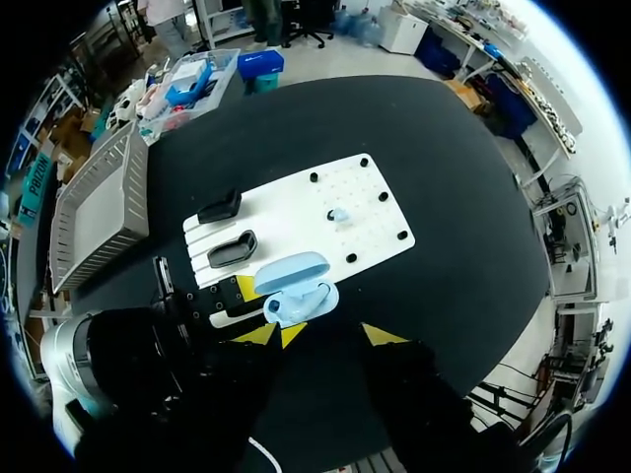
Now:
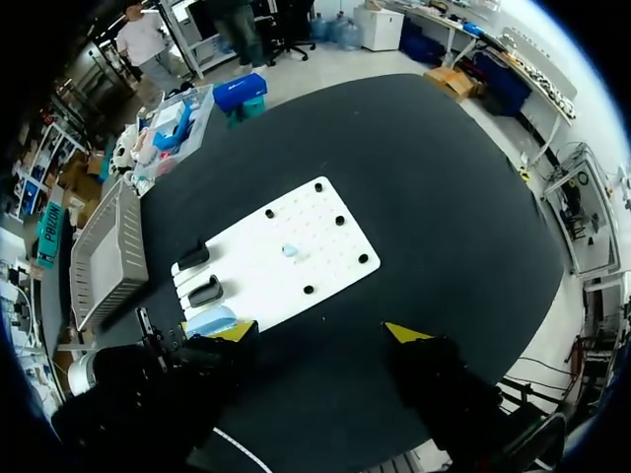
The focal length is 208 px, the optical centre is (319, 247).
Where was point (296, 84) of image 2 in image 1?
[308, 69]
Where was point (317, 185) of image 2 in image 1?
[364, 160]
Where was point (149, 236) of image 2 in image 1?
[156, 187]
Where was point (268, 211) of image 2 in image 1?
[313, 174]
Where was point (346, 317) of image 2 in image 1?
[382, 290]
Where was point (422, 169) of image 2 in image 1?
[448, 167]
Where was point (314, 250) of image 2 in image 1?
[357, 220]
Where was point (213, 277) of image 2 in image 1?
[248, 232]
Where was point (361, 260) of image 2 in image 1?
[400, 236]
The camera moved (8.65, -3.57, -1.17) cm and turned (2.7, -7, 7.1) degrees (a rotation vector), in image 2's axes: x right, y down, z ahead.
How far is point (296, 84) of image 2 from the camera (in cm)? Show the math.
Match in image 1: (308, 69)
Lens distortion: too large to triangulate
Depth ≈ 146.4 cm
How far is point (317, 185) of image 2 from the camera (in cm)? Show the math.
Match in image 1: (364, 160)
Lens distortion: too large to triangulate
Depth ≈ 29.4 cm
